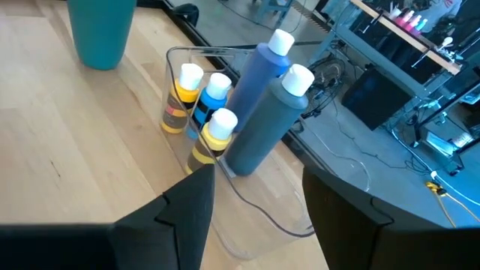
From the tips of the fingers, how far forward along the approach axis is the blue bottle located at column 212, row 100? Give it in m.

Approximately 0.200 meters

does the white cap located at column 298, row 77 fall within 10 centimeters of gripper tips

No

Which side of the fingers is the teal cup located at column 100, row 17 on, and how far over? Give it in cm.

Left by 18.5 centimeters

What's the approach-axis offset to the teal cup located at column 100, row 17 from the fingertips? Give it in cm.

Approximately 23.9 centimeters

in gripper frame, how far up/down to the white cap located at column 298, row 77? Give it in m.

Up by 0.021 meters

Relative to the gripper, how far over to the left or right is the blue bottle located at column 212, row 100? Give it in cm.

Left by 4.4 centimeters

